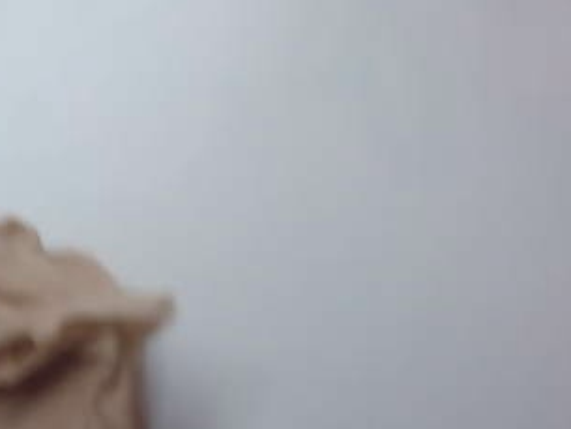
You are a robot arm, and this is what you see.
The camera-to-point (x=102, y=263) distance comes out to 190 mm.
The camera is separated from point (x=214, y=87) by 217 mm.
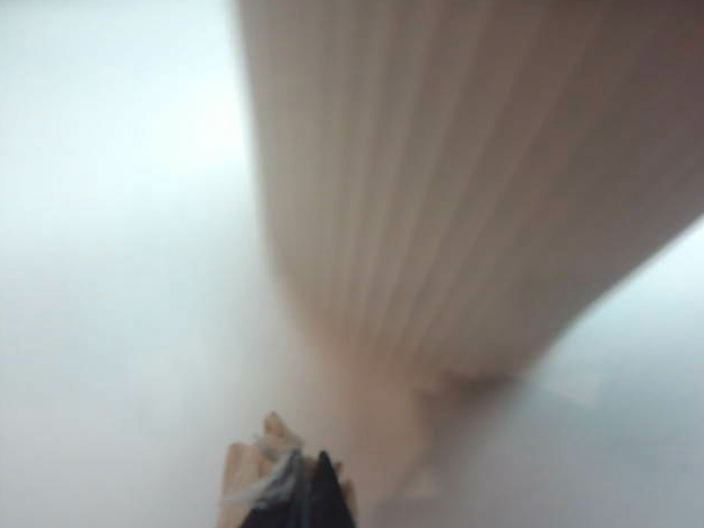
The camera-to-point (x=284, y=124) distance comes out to 170 mm.
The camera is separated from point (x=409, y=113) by 125 mm.
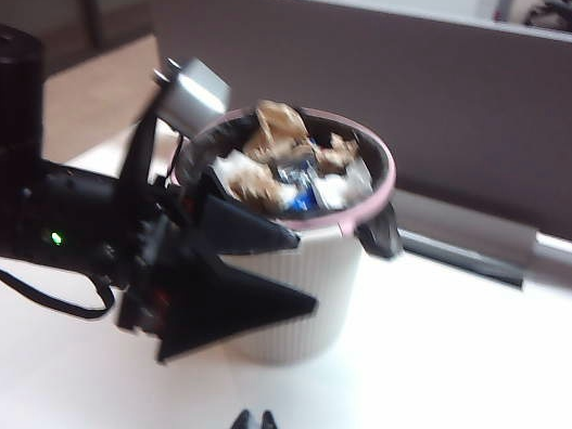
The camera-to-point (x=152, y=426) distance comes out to 568 mm.
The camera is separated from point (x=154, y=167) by 1022 mm.
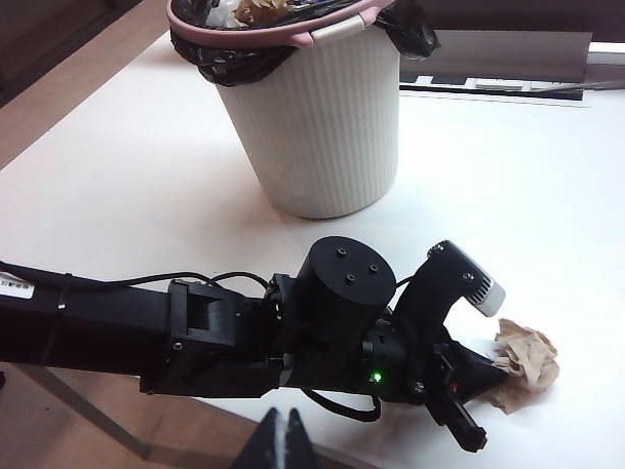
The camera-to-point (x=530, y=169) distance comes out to 586 mm.
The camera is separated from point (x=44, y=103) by 2807 mm.
